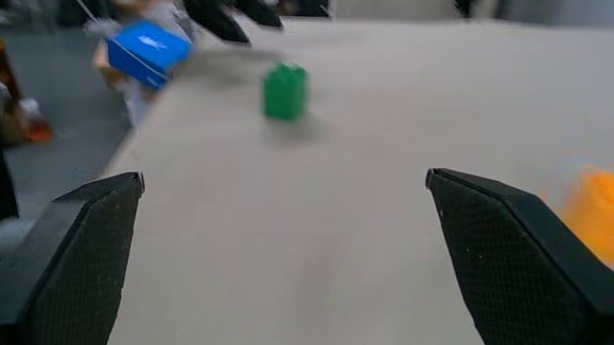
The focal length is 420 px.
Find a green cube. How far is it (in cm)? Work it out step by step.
Position in the image: (285, 91)
Edge pixels: (285, 64), (285, 121)
Size in the image = 121 - 64 = 57 px
Actual size ≈ 4.9 cm
Depth = focal length * actual size / size in the image = 420 * 4.9 / 57 = 36.1 cm
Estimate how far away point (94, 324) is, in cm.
7.2
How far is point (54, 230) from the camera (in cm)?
6.8
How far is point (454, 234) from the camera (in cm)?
9.2
